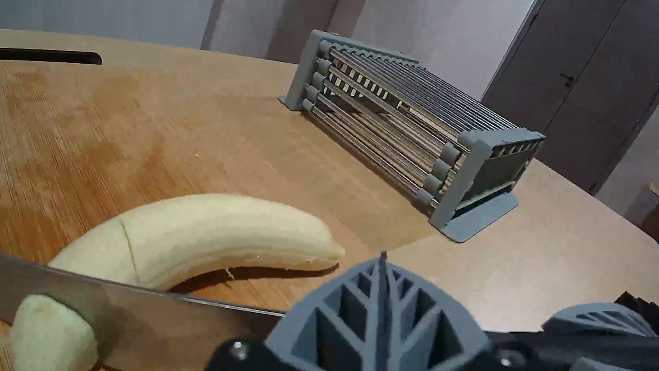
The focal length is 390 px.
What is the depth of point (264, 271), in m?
0.189
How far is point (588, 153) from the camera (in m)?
3.819
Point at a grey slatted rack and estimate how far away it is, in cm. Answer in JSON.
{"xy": [447, 150], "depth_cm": 33.1}
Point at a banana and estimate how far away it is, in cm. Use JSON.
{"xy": [164, 243], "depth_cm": 14.0}
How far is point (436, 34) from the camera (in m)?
2.591
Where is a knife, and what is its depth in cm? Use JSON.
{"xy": [157, 336], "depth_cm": 11.1}
